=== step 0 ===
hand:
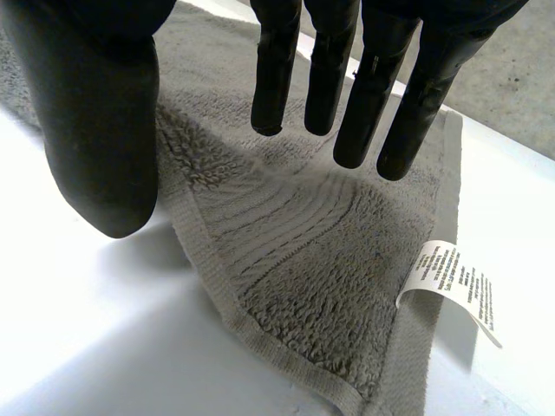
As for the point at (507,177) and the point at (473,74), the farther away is the point at (473,74).
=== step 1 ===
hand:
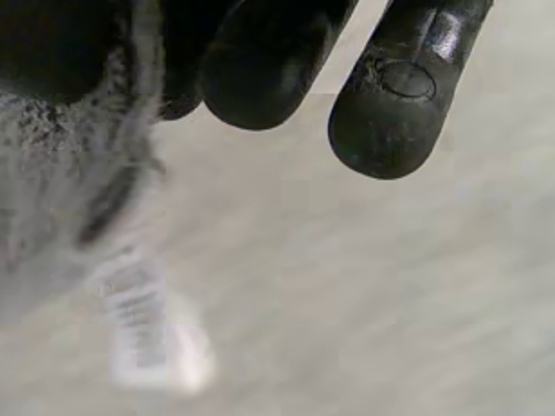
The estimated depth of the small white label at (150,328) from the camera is 23.0 inches.
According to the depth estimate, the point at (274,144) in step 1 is 23.7 inches from the camera.
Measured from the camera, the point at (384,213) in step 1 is 24.1 inches away.
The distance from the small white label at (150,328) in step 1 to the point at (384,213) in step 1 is 8.5 inches.
